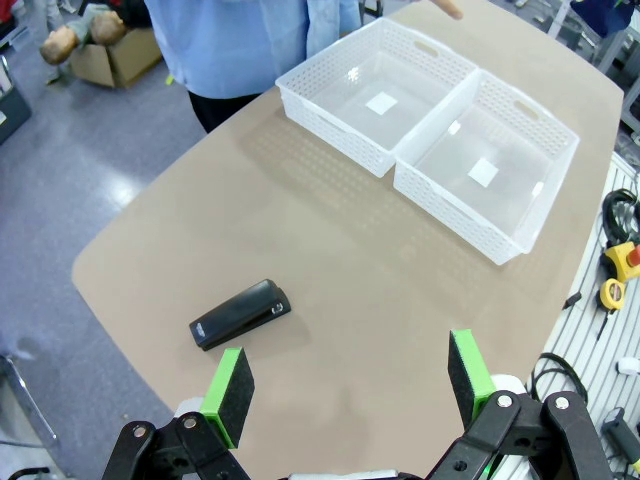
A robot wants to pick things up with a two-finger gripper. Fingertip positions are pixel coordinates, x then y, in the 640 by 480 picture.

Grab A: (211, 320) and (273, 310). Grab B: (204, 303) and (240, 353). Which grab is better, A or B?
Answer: B

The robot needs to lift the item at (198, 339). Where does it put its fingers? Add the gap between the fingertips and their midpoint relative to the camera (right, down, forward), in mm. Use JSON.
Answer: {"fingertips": [[241, 347], [242, 285]], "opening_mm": 75, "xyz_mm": [-92, 81, 413]}

